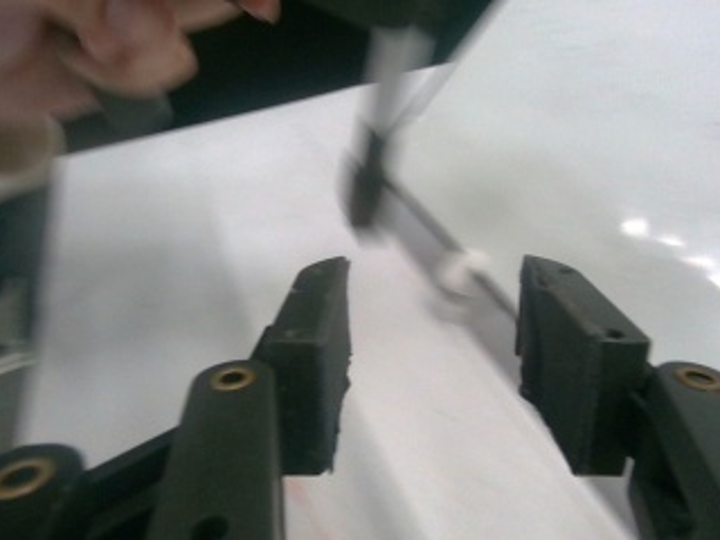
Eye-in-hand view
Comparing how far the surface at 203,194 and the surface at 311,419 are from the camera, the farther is the surface at 203,194.
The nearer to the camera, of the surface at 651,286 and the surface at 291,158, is the surface at 651,286.
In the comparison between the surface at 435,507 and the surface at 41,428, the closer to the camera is the surface at 435,507.
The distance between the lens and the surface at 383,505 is 7 in.
